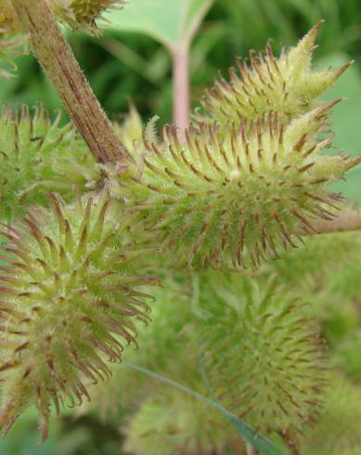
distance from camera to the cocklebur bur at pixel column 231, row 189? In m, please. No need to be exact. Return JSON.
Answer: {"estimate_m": 0.11}
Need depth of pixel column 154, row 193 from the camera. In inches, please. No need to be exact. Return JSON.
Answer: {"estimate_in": 5}
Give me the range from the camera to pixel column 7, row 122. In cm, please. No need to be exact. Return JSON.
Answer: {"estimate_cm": 13}
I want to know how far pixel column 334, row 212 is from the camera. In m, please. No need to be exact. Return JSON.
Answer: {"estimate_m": 0.13}
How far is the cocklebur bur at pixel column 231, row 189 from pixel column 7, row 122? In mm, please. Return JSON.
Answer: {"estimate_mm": 28}
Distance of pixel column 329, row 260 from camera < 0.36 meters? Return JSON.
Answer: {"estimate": true}
